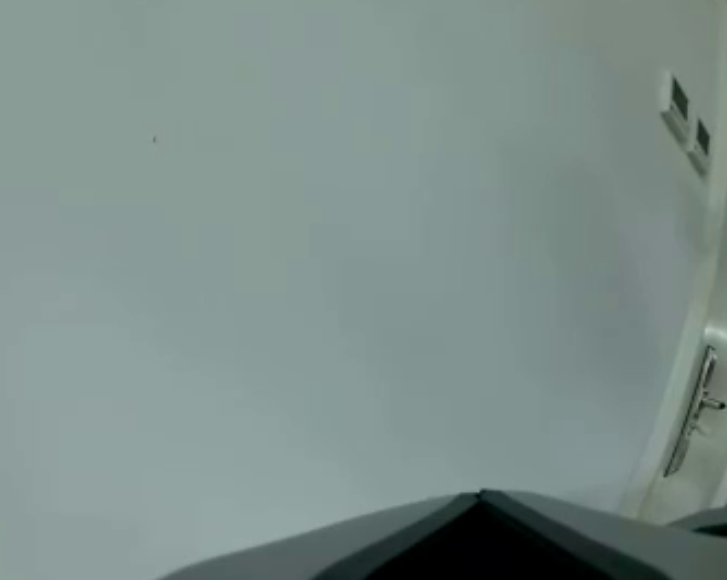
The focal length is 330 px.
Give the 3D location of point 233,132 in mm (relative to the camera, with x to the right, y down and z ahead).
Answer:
(-82, -94, 201)

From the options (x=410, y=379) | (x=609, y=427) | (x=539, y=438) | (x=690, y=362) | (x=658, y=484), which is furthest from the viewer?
(x=658, y=484)

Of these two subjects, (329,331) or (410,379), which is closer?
(329,331)

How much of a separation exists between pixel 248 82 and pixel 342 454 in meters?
0.259

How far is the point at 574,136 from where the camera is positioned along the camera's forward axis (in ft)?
0.928

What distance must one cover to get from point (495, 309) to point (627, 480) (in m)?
0.500

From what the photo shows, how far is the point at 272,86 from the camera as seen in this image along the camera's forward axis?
20.4 cm

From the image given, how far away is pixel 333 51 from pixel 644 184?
41.1cm

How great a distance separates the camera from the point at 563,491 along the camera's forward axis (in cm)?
33.8

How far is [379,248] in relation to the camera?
0.236 meters

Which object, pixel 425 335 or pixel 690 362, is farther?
pixel 690 362

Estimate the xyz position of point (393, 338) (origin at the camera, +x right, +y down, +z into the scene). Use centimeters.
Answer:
(2.1, 3.5, 24.5)

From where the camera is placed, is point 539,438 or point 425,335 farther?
point 539,438

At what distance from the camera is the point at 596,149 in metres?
0.295

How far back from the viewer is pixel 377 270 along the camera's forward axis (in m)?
0.237

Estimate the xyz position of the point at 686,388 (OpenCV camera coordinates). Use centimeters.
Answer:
(59.8, 18.2, 40.6)

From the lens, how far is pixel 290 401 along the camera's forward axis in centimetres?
22.5

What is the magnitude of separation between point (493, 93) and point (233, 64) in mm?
198

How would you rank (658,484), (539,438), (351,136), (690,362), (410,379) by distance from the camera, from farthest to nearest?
(658,484) > (690,362) > (539,438) > (410,379) > (351,136)

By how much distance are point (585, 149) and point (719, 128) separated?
54.4cm

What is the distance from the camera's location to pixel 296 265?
22.1cm

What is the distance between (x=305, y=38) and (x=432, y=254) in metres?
0.176

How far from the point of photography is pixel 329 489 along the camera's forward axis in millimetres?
238
